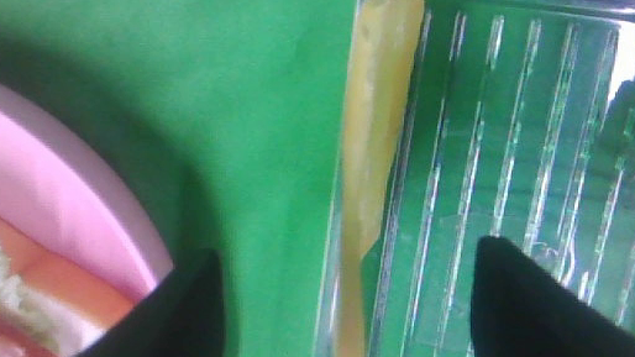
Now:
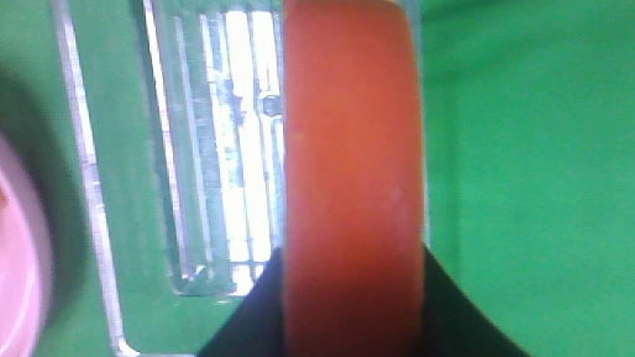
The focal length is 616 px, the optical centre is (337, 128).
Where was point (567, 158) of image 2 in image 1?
out of view
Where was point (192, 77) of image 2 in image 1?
[438, 202]
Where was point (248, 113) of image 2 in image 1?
hidden
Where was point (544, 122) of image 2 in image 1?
out of view
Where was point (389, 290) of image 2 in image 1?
moved
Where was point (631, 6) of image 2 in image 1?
out of view
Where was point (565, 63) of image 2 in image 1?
out of view
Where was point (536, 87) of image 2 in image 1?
out of view
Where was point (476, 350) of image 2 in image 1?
on the gripper
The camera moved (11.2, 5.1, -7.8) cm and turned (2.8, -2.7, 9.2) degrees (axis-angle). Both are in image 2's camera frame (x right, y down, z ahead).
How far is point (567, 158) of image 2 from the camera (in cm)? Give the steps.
In image 1: out of view, so can't triangulate
Depth by eye ≈ 27.0 cm
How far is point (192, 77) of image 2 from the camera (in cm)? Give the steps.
In image 1: (438, 202)
Lens distortion: small
With the camera's turn undone = (438, 202) rotated by (-2.8, 2.7, -9.2) degrees = (482, 214)
Disparity in x = 482 - 192 = 290 px
Pixels from centre = 482 - 337 = 145 px
Depth = (focal length · move right - pixels from centre · move ahead) / disparity = (616 · 11.2 - 145 · (-7.8)) / 290 = (6899.2 - (-1131)) / 290 = 8030.2 / 290 = 27.7 cm
